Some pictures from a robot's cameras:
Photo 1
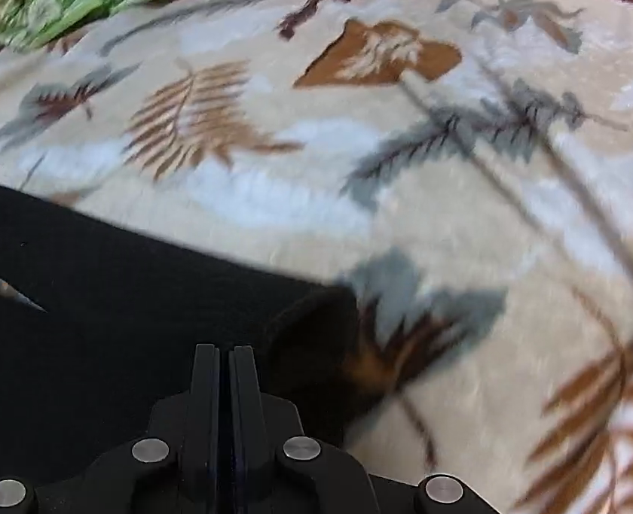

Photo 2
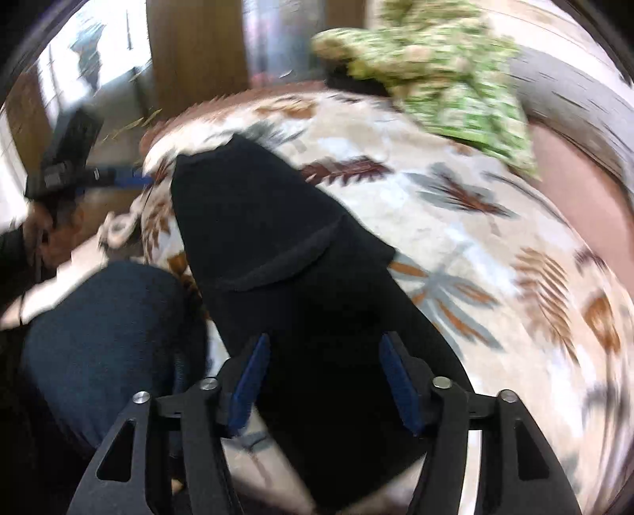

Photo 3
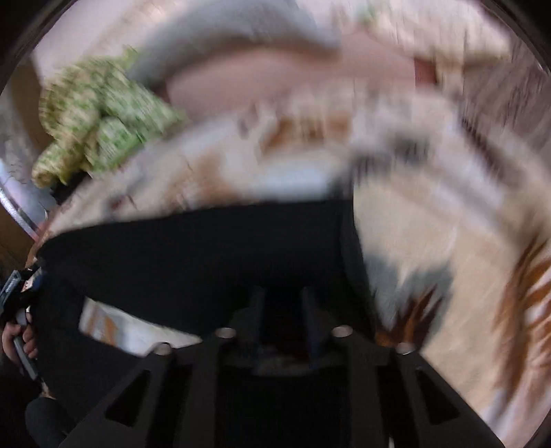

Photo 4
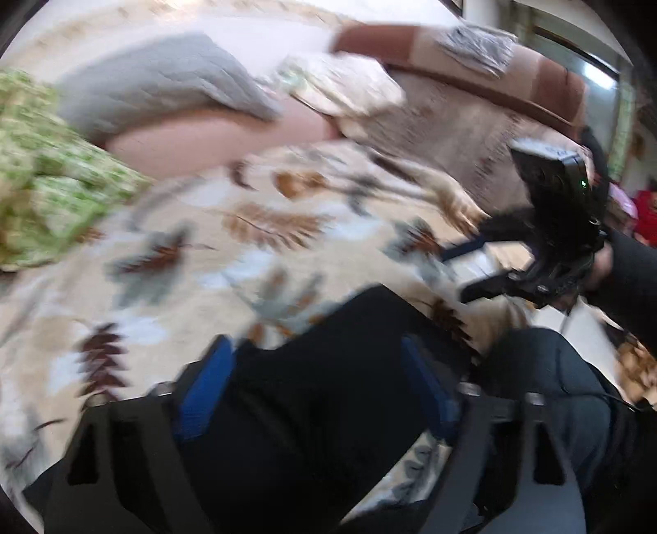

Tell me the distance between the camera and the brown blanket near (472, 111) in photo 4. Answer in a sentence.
The camera is separated from the brown blanket near (472, 111) in photo 4 by 19.4 inches.
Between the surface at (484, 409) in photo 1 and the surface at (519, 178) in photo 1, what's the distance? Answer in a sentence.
A string stretched from the surface at (484, 409) in photo 1 to the surface at (519, 178) in photo 1 would measure 5.4 inches.
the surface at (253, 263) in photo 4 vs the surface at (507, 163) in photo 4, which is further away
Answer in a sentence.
Comparing the surface at (507, 163) in photo 4 and the surface at (253, 263) in photo 4, the more distant object is the surface at (507, 163) in photo 4.
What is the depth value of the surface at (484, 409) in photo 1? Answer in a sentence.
From where the picture was taken, the surface at (484, 409) in photo 1 is about 7.2 inches away.
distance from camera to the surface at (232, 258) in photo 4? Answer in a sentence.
Relative to the camera, the surface at (232, 258) in photo 4 sits at a depth of 11.5 inches.
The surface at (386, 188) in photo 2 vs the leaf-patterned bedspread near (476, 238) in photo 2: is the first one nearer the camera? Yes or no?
no
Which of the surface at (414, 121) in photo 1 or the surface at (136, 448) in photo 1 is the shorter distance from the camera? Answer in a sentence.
Comparing the surface at (414, 121) in photo 1 and the surface at (136, 448) in photo 1, the smaller distance from the camera belongs to the surface at (136, 448) in photo 1.
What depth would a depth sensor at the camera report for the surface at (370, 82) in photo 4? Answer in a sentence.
In camera coordinates, the surface at (370, 82) in photo 4 has a depth of 24.2 inches.
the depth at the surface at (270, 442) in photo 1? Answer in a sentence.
Seen from the camera, the surface at (270, 442) in photo 1 lies at a depth of 3.1 inches.
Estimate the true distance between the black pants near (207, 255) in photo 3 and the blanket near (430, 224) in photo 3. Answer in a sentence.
Measured in 3D, the distance from the black pants near (207, 255) in photo 3 to the blanket near (430, 224) in photo 3 is 6.9 inches.
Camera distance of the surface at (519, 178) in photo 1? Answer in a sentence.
Along the camera's viewing axis, the surface at (519, 178) in photo 1 is 9.9 inches out.
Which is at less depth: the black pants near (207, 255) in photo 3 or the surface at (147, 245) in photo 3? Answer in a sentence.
Looking at the black pants near (207, 255) in photo 3 and the surface at (147, 245) in photo 3, the camera sits closer to the black pants near (207, 255) in photo 3.
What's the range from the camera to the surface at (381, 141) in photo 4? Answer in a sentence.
From the lens, the surface at (381, 141) in photo 4 is about 26.7 inches away.
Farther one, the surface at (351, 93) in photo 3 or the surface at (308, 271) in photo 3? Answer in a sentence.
When the surface at (351, 93) in photo 3 and the surface at (308, 271) in photo 3 are compared by camera distance, the farther is the surface at (351, 93) in photo 3.
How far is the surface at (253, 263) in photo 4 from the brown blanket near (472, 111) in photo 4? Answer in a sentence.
A straight line from the surface at (253, 263) in photo 4 to the brown blanket near (472, 111) in photo 4 would be 27.0 inches long.
